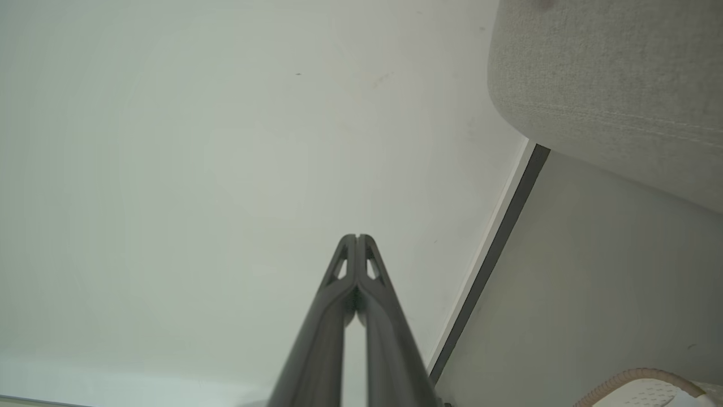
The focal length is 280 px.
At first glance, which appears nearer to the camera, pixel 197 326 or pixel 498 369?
pixel 498 369

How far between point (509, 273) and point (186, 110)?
0.805 m

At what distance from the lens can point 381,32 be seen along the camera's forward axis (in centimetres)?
49.5

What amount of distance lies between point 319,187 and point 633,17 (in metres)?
0.533

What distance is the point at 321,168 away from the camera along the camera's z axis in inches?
23.40

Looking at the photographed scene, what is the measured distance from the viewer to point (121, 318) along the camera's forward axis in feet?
2.364

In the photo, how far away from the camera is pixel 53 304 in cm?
68.2

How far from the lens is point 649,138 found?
0.161 meters

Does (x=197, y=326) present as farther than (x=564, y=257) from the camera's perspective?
Yes

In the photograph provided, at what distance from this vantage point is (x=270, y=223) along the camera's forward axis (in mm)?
639

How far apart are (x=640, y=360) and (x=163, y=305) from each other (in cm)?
99.1

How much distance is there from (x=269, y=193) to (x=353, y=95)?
27.7 centimetres

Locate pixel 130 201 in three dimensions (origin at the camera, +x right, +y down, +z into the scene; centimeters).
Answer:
(-50.8, -0.5, 58.6)

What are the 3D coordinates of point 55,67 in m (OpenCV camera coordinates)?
(-0.557, -0.248, 0.461)

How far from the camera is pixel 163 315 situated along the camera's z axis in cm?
72.7

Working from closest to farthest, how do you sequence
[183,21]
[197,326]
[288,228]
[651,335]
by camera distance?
[651,335] → [183,21] → [288,228] → [197,326]

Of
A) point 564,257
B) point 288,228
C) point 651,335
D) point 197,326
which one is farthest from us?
point 197,326

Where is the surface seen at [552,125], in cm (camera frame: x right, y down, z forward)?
(17.6, -7.2, 25.0)

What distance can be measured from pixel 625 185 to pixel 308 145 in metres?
0.566

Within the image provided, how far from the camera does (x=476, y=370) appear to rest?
2.454 feet

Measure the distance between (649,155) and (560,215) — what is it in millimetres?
447

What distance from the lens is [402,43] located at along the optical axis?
1.657ft

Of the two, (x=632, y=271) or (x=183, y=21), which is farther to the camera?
(x=183, y=21)
